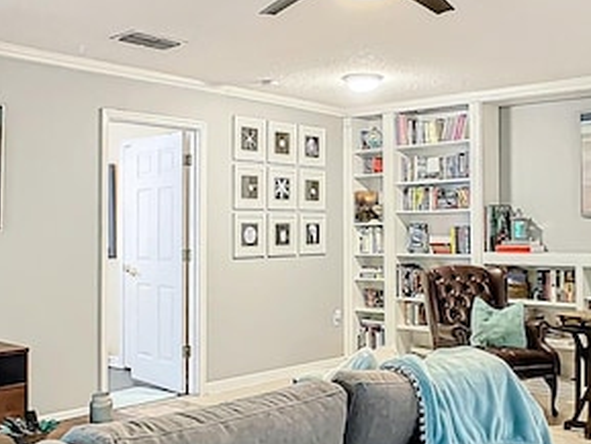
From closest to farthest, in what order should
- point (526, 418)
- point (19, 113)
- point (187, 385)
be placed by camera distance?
point (526, 418), point (19, 113), point (187, 385)

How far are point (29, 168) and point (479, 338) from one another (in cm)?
315

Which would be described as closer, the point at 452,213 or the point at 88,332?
the point at 88,332

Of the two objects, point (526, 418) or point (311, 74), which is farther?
point (311, 74)

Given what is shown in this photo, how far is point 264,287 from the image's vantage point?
635cm

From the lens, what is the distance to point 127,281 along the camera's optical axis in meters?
6.55

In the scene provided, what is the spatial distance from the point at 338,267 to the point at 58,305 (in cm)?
285

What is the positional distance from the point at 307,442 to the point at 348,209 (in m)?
5.45

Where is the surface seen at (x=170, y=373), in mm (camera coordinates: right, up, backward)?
(-967, -1174, -5955)

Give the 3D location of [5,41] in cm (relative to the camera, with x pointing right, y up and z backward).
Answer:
(-172, 106, -458)

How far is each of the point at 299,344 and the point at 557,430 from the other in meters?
2.41

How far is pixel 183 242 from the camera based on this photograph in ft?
19.4

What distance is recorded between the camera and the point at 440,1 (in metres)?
3.00

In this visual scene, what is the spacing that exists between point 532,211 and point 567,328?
177 cm

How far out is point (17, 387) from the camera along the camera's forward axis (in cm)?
428

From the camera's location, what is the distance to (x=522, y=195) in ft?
21.1

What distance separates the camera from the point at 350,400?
1919mm

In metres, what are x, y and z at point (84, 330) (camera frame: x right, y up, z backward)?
(-1.40, -0.72, -5.11)

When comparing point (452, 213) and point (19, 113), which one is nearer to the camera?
point (19, 113)

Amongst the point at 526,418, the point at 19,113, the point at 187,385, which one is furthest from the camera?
the point at 187,385

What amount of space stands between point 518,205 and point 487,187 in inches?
13.1

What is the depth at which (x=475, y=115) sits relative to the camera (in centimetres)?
632

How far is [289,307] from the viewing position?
21.6ft
